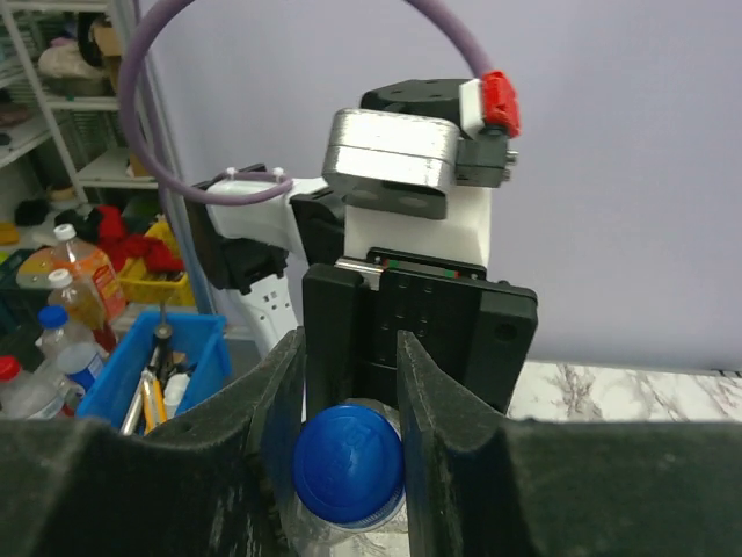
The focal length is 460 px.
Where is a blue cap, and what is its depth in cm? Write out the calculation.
Location: (349, 458)
Opposite edges: (347, 404), (347, 526)
Size in the image = 526 - 404 = 122 px
Physical size ~ 3.0 cm
Distance from the camera = focal length * physical size / size in the image = 460 * 3.0 / 122 = 11.3 cm
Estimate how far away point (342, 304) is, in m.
0.173
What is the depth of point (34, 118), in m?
2.407
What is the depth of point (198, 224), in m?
0.473
